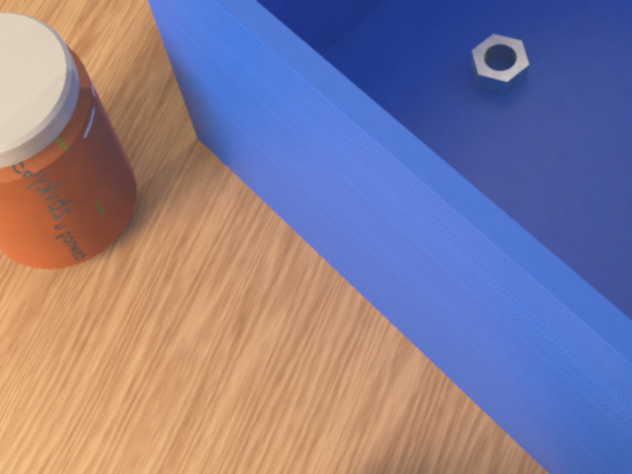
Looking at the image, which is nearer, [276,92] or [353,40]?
[276,92]

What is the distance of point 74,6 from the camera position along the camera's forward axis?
2.135ft

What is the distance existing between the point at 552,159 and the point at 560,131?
0.65 inches

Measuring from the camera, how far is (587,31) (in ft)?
1.994

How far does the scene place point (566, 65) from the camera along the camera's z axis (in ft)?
1.968

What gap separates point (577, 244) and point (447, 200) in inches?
7.46

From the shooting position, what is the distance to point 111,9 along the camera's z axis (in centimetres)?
64.7

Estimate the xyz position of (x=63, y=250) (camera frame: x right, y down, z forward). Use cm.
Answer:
(-12.2, 0.6, 55.6)

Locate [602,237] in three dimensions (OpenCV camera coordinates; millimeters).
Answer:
(136, 0, 556)

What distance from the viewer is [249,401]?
0.540m

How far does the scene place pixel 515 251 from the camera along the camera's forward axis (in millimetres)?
375

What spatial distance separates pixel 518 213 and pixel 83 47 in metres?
0.255

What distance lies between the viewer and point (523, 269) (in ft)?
1.220

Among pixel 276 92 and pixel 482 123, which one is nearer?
pixel 276 92

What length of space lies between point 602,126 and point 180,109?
217 mm

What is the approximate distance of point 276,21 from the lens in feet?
1.390

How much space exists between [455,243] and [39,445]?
242 mm

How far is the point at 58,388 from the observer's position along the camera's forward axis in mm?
551

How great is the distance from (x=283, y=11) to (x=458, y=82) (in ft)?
0.333

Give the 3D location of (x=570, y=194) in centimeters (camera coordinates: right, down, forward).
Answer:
(12.3, -2.1, 56.8)
